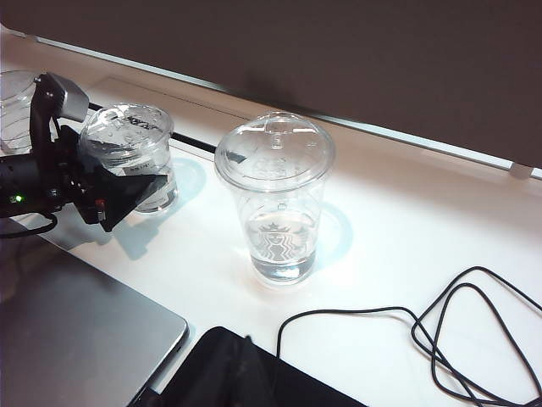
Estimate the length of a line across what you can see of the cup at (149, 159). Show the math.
Real span ≈ 12.4 cm
Endpoints: (105, 108), (177, 191)
Span in pixels = √((177 - 105)² + (191 - 108)²) = 110 px
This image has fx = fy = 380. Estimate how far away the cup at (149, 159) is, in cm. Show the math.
Distance = focal length × real span / span in pixels = 380 × 12.4 / 110 = 42.8 cm
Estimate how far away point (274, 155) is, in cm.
29.6
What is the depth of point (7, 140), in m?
0.47
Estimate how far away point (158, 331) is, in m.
0.34
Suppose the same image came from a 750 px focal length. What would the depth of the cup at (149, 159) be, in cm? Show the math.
Distance = focal length × real span / span in pixels = 750 × 12.4 / 110 = 84.5 cm
